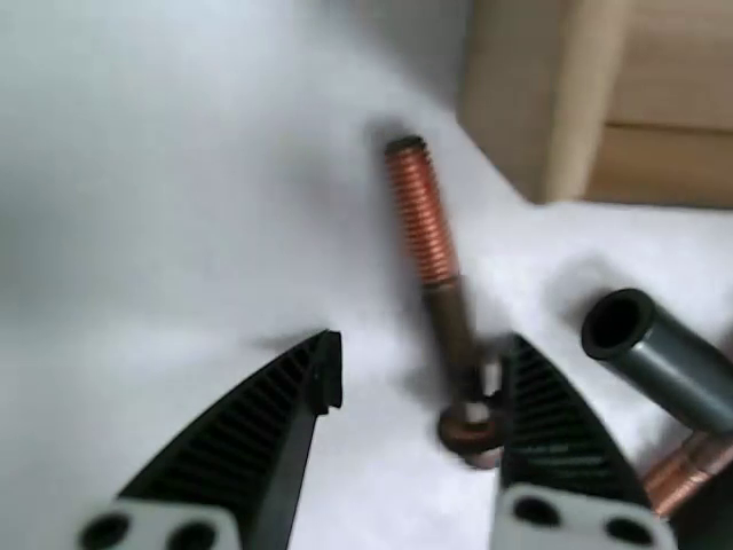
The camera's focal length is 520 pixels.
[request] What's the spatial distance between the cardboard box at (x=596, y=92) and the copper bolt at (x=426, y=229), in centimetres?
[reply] 5.0 centimeters
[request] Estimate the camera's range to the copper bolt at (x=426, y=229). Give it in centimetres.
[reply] 10.2 centimeters
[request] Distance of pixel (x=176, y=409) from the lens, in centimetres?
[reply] 13.3 centimeters
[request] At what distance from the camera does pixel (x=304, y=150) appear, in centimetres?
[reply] 10.7 centimeters
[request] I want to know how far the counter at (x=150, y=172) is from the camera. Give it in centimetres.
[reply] 10.9 centimeters
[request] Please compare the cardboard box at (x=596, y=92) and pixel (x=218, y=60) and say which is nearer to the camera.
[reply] the cardboard box at (x=596, y=92)
